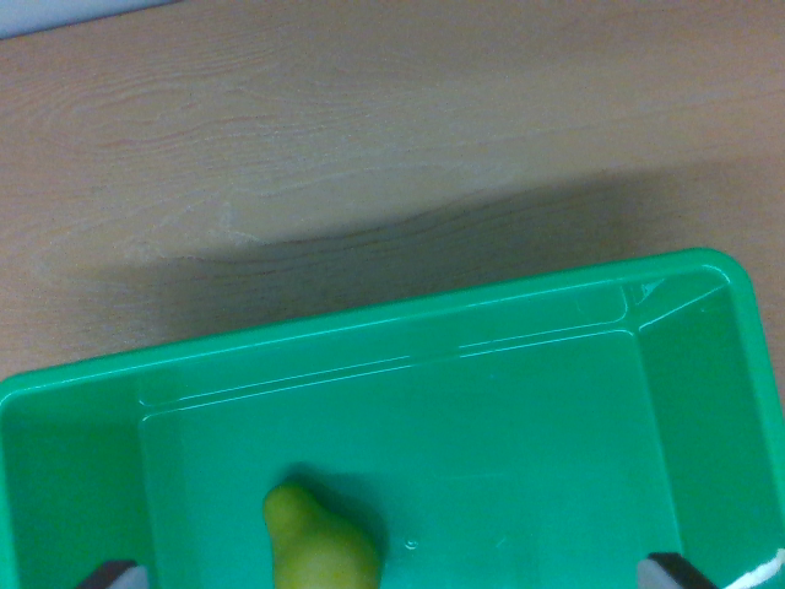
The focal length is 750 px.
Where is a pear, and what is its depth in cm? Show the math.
Position in the image: (318, 546)
Edge pixels: (270, 535), (368, 535)
Apparent size = 368 − 270 = 98 px
Actual size ≈ 6.3 cm
Depth = focal length × actual size / apparent size = 750 × 6.3 / 98 = 48.2 cm
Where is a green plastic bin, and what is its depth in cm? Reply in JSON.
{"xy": [405, 322], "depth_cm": 38.5}
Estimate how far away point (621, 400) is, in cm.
49.5
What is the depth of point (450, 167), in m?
0.523
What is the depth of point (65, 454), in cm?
44.3
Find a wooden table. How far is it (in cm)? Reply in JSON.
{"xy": [307, 135], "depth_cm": 53.3}
